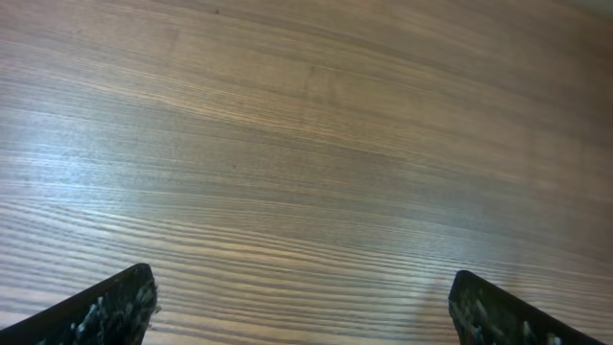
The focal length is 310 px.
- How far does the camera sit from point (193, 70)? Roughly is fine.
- ~36 centimeters
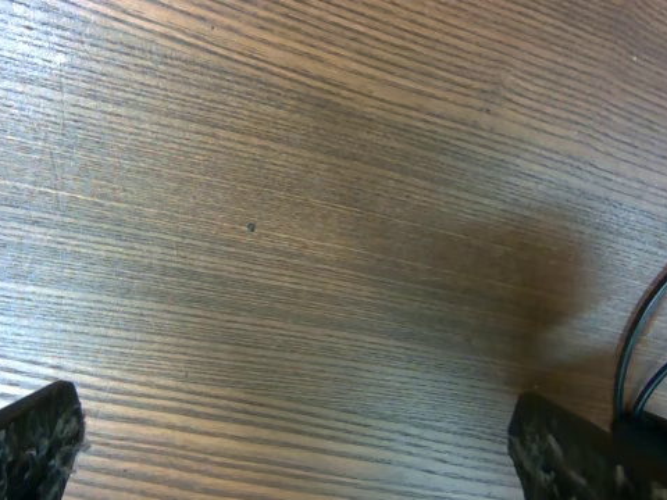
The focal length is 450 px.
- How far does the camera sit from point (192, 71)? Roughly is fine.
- ~14 centimeters
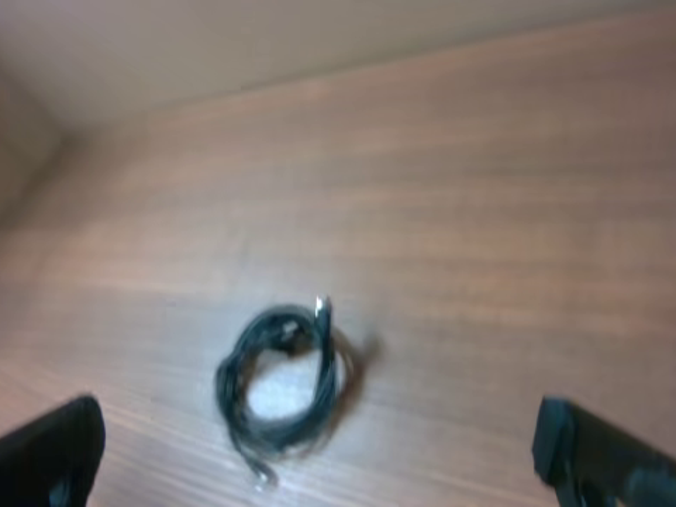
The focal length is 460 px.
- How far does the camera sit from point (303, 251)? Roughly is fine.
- ~48 centimeters
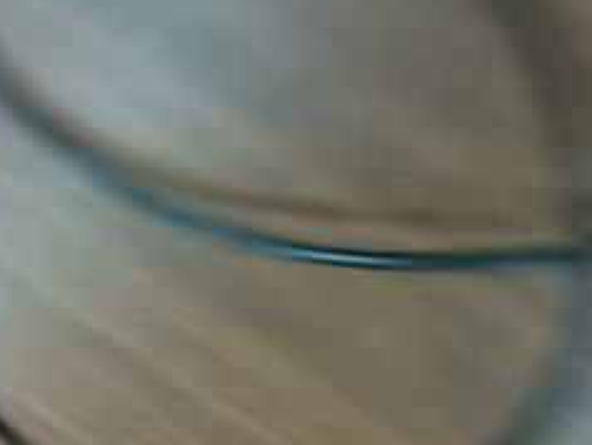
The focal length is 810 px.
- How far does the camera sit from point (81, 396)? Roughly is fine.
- ~22 centimeters
